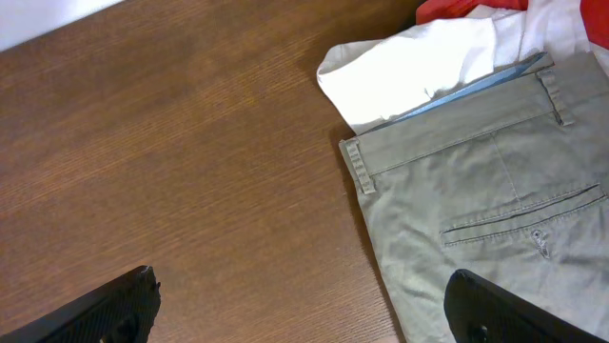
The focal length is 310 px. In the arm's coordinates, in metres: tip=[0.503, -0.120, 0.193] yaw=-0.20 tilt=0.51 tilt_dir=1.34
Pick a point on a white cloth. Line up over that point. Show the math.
White cloth: pixel (382, 76)
Spot straight below the gripper: (297, 224)
Gap right in the picture ≈ 0.071 m
Gap up in the picture ≈ 0.132 m
Picture right, in the arm's axes = (cos(yaw), sin(yaw)) = (cos(-0.20), sin(-0.20)) = (0.980, -0.199)
Picture up, in the arm's axes = (-sin(yaw), cos(yaw)) = (0.199, 0.980)
Move = gap right · picture right + gap up · picture up = 0.071 · (0.980, -0.199) + 0.132 · (0.199, 0.980) = (0.096, 0.115) m
New position = tip + move = (0.503, -0.120) + (0.096, 0.115) = (0.599, -0.005) m
Length of the move = √(0.096² + 0.115²) = 0.150 m
Lined up already (within 0.02 m)? 0.150 ≥ 0.02, so no
